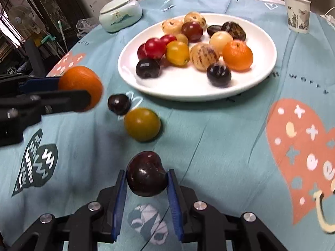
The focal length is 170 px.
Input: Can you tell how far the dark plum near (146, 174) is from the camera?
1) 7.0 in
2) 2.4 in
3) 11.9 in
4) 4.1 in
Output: 4
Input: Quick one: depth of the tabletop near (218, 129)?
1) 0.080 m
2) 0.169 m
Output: 2
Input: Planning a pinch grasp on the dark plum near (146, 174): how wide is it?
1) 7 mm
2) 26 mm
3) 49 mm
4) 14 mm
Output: 2
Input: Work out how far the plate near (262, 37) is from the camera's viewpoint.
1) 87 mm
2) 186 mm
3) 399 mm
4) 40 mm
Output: 2
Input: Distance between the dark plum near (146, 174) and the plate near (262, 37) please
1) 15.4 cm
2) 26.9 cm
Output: 2
